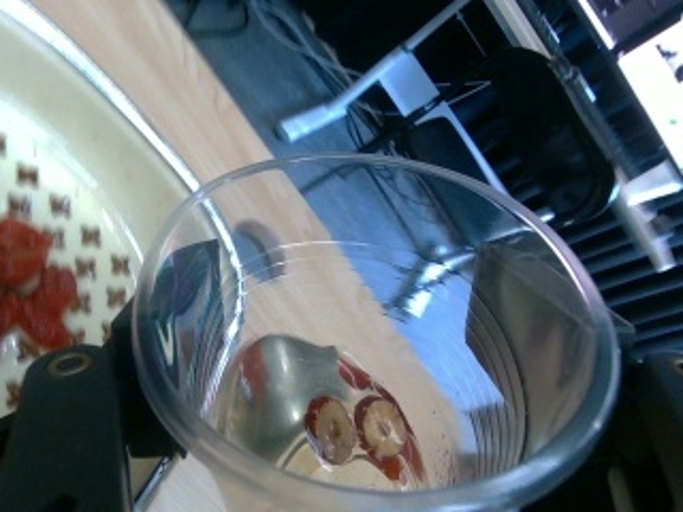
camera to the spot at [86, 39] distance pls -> 11.7 inches
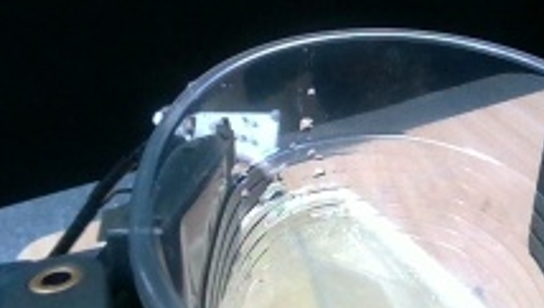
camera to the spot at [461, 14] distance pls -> 51.1 inches
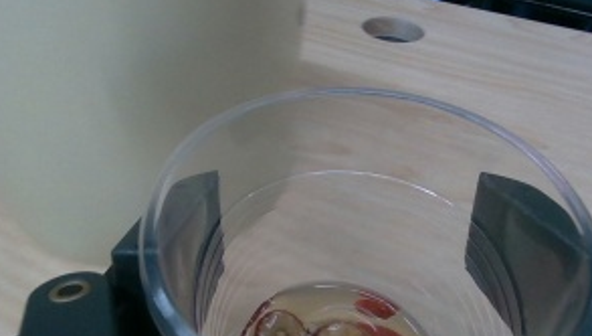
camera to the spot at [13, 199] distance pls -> 6.2 inches
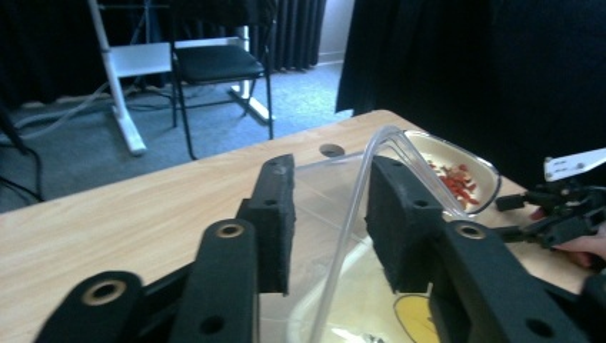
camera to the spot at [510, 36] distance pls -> 46.4 inches
